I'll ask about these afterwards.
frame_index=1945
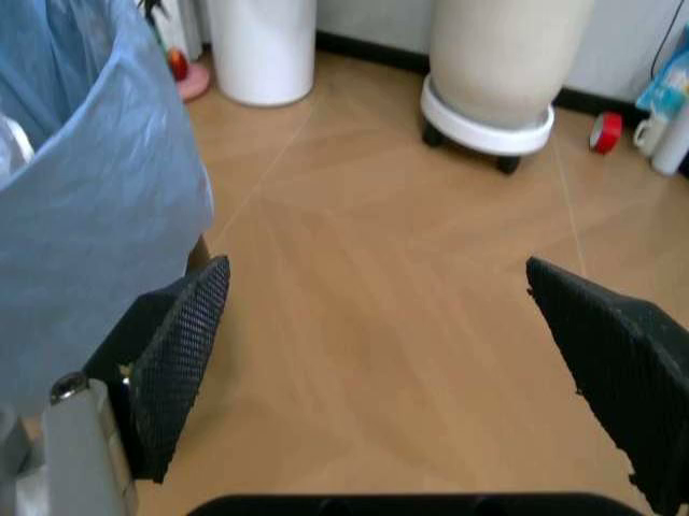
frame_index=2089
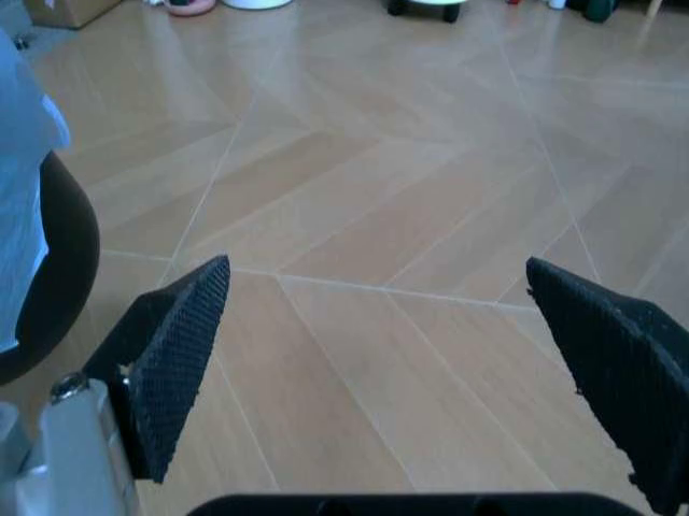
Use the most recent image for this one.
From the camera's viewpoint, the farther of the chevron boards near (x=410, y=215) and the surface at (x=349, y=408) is the chevron boards near (x=410, y=215).
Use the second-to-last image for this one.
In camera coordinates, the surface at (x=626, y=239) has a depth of 87.8 centimeters.
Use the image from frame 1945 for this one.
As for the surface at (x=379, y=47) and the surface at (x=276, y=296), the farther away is the surface at (x=379, y=47).
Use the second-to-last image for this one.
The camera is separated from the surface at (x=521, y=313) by 71.6 centimeters.
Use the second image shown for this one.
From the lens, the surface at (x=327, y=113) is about 98.6 centimeters away.
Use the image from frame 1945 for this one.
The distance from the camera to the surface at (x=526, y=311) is 72.1 centimeters.
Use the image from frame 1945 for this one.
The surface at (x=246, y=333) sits 64.5 centimeters from the camera.
